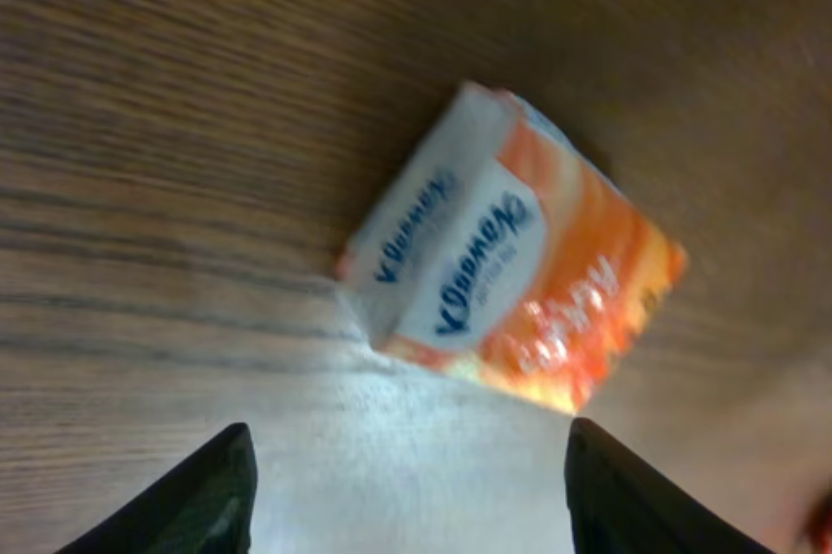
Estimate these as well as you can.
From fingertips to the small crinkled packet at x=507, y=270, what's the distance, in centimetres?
3.9 centimetres.
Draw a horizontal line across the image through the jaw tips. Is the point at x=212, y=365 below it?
No.
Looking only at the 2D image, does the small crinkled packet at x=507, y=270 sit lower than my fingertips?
No.
